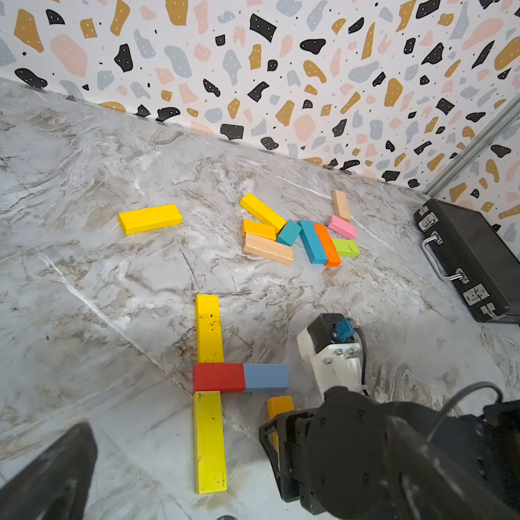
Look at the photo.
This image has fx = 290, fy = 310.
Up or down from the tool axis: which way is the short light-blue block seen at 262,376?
down

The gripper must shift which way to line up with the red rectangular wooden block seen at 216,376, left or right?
left

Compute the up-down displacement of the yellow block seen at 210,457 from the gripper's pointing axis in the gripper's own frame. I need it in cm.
20.3 down

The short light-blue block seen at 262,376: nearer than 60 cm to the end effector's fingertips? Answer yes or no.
yes

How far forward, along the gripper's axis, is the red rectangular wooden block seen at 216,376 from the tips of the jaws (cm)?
19.0

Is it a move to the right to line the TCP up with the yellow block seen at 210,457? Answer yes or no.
no

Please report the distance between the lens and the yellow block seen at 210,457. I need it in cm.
29.5

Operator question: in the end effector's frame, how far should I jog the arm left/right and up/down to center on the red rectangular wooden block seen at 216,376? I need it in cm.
2.6 left, 16.8 down

